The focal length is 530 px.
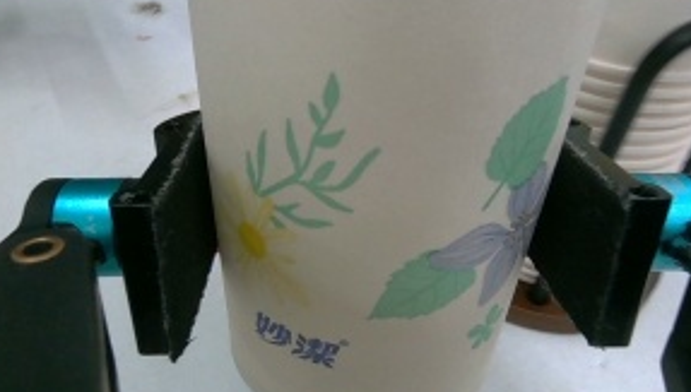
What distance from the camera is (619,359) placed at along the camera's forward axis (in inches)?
8.12

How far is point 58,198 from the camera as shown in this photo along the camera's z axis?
7.2 cm

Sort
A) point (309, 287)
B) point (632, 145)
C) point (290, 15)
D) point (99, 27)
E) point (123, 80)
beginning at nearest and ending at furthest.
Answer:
point (290, 15) < point (309, 287) < point (632, 145) < point (123, 80) < point (99, 27)

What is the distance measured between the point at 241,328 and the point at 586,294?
5.9cm

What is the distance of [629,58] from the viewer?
5.90 inches

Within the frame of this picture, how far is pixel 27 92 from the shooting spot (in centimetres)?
31.7

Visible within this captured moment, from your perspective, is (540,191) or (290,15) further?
(540,191)

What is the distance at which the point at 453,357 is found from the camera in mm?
93

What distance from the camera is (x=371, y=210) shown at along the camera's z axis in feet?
0.239

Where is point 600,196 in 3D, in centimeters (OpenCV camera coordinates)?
(3.8, 0.0, 7.9)

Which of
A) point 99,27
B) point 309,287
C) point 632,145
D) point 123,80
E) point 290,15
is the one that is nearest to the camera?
point 290,15

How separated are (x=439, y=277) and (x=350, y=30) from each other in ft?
0.131

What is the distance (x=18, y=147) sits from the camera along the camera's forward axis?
27.6 centimetres

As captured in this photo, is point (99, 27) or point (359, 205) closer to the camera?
point (359, 205)

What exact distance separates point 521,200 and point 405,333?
2.8 centimetres

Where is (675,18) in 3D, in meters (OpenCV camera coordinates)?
(0.088, -0.048, 0.141)

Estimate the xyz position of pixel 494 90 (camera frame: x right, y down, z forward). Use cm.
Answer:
(1.9, -1.3, 6.6)

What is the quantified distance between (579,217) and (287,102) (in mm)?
50

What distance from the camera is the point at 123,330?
0.656ft

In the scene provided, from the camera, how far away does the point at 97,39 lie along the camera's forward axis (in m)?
0.374

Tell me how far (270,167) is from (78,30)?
0.385m

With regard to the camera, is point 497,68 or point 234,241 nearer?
point 497,68

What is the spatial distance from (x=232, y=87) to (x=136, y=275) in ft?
0.095
